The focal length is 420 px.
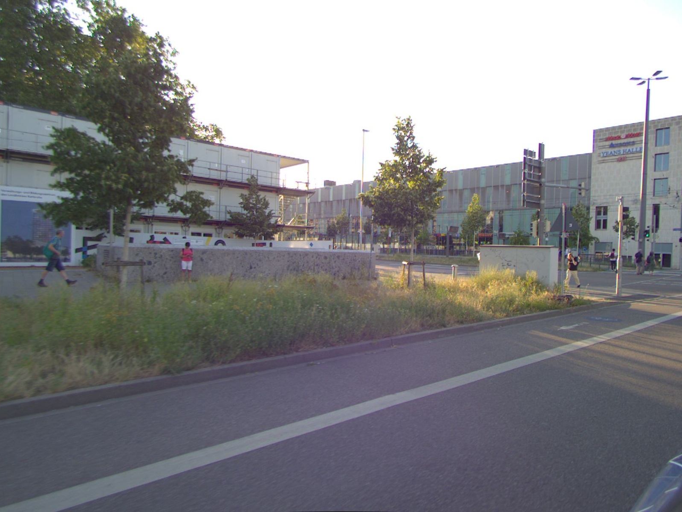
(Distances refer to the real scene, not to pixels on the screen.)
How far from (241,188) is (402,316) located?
26.5 meters

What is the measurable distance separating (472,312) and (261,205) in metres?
26.4

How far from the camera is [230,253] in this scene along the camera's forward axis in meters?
17.7

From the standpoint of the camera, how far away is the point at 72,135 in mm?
8723

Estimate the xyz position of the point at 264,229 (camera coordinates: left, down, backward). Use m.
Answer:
(5.05, -1.69, -27.93)

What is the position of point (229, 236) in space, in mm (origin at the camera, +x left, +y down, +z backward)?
(8675, -1493, -32958)

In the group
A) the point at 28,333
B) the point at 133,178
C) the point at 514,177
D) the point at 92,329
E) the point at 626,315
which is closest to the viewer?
the point at 28,333

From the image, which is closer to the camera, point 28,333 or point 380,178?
point 28,333

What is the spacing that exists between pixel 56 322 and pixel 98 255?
580 inches

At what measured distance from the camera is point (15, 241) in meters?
22.3

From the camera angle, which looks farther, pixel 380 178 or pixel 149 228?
pixel 149 228

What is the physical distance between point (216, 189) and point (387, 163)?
19646 millimetres

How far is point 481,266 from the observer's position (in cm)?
1618

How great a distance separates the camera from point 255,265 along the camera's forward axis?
18.5 metres

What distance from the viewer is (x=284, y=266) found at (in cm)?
1926

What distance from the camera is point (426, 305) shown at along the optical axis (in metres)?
8.93

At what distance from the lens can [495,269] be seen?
15595 mm

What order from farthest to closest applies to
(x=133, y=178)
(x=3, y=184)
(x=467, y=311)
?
1. (x=3, y=184)
2. (x=467, y=311)
3. (x=133, y=178)

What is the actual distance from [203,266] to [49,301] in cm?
1013

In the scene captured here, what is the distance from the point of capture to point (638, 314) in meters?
10.4

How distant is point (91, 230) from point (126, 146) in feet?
61.8

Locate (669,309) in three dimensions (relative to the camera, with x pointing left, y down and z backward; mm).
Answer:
(-8719, 1366, -11196)

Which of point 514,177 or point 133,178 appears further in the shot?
point 514,177
